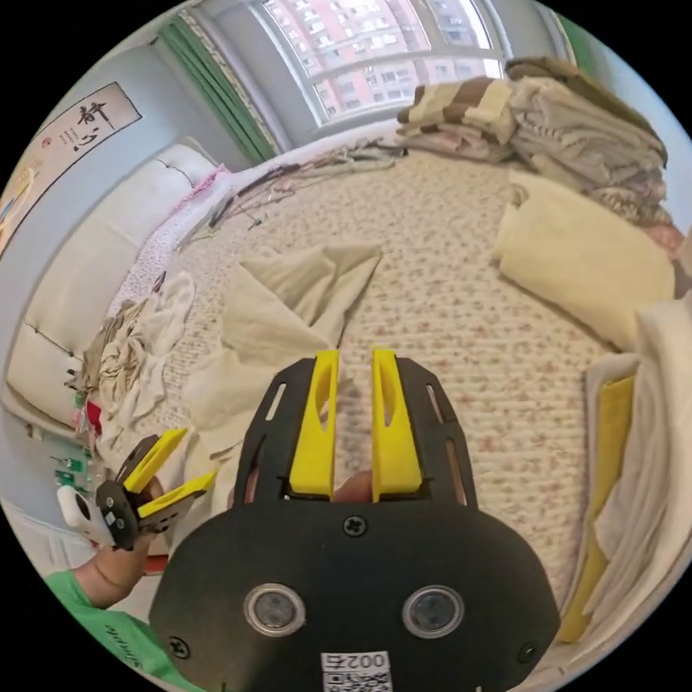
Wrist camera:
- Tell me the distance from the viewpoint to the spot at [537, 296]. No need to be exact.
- Approximately 241 millimeters.
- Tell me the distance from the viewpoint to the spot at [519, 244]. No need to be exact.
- Approximately 236 millimeters.
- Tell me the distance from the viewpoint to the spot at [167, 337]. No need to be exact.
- Approximately 541 millimeters.
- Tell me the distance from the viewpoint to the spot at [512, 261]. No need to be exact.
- Approximately 248 millimeters.
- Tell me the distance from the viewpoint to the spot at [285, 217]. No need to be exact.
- Approximately 662 millimeters.
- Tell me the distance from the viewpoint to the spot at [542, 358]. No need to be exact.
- Approximately 206 millimeters.
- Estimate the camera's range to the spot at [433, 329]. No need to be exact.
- The camera is 283 millimeters from the spot at [433, 329].
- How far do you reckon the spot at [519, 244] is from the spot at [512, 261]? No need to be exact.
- Somewhere around 28 millimeters.
